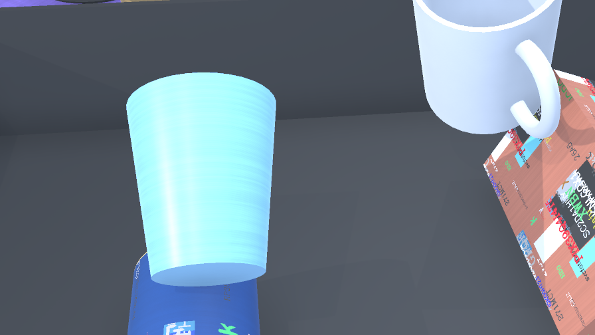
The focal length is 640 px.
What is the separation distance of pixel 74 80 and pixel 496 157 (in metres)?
0.335

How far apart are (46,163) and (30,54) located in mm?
88

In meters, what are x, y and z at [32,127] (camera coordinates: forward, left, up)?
(0.545, 0.224, 0.033)

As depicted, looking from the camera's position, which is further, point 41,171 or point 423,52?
point 41,171

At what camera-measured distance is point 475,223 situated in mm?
479

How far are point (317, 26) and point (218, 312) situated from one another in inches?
10.12

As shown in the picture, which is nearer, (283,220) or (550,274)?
(550,274)

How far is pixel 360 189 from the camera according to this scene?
503 mm

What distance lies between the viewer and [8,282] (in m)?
0.436

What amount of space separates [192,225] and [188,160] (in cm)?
3.1

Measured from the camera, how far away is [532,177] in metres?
0.434

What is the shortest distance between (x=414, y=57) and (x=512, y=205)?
155 millimetres

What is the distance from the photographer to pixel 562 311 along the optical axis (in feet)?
1.263

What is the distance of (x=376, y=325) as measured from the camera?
0.414m

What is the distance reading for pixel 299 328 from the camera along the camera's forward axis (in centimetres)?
41.2

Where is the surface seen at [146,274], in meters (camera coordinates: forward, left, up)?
(0.362, 0.085, -0.060)

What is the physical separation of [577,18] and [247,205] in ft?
1.177

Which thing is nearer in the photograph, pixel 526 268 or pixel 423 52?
pixel 423 52

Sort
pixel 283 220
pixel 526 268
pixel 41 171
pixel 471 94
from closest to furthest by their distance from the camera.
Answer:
pixel 471 94
pixel 526 268
pixel 283 220
pixel 41 171

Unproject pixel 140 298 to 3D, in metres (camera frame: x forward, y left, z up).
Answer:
(0.353, 0.086, -0.072)

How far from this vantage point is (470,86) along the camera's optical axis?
0.384m

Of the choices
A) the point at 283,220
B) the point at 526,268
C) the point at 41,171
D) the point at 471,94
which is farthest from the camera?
the point at 41,171

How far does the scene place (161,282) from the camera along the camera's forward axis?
32.6cm
